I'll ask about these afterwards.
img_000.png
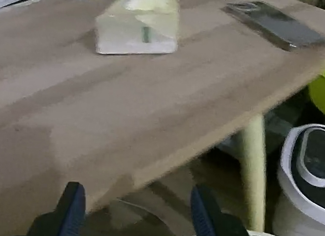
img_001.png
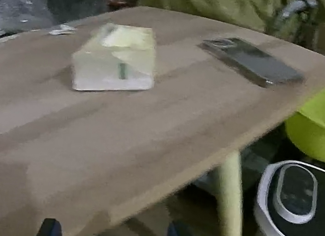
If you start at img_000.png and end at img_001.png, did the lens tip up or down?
Up.
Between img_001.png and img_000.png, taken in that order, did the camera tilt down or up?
Down.
